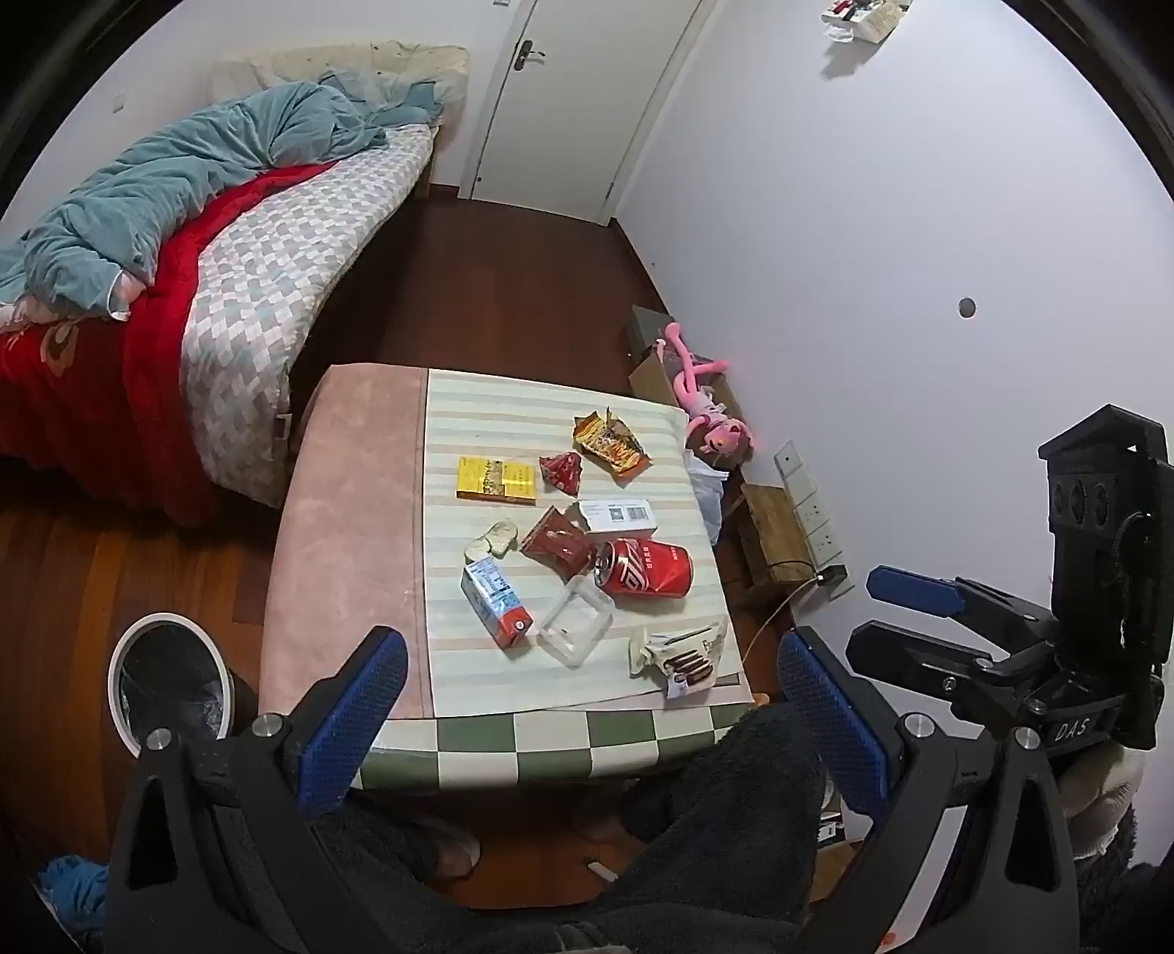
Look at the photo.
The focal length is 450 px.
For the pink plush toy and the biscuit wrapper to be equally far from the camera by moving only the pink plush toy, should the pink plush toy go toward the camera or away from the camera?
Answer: toward the camera
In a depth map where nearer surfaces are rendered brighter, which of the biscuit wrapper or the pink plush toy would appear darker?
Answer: the pink plush toy
